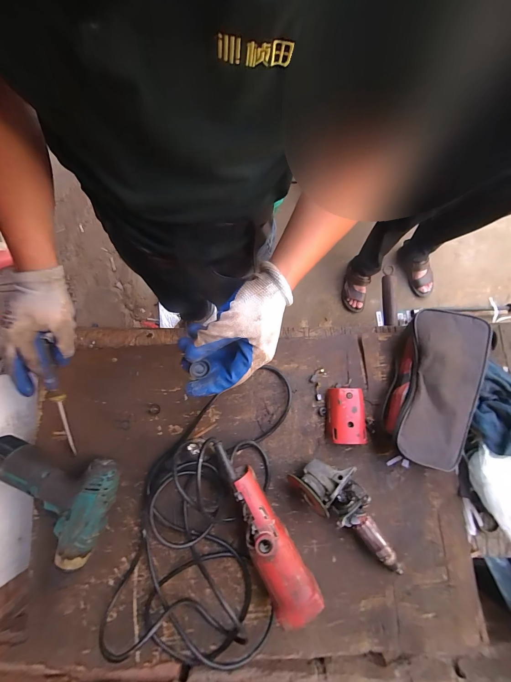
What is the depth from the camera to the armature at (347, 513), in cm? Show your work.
Opposite edges: (301, 469), (403, 571)
Physical size parallel to the image plane ≈ 21.3 cm
Size in the image = √((403 - 301)² + (571 - 469)²) = 144 px
Focal length ≈ 280 px
Depth = focal length × physical size / size in the image = 280 × 21.3 / 144 = 41.4 cm
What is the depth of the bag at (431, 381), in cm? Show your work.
Opposite edges: (453, 311), (414, 463)
Physical size parallel to the image plane ≈ 24.4 cm
Size in the image = √((453 - 414)² + (463 - 311)²) = 157 px
Depth = focal length × physical size / size in the image = 280 × 24.4 / 157 = 43.5 cm
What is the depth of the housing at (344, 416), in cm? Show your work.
Opposite edges: (345, 387), (345, 445)
Physical size parallel to the image plane ≈ 9.3 cm
Size in the image = 445 - 387 = 58 px
Depth = focal length × physical size / size in the image = 280 × 9.3 / 58 = 44.9 cm
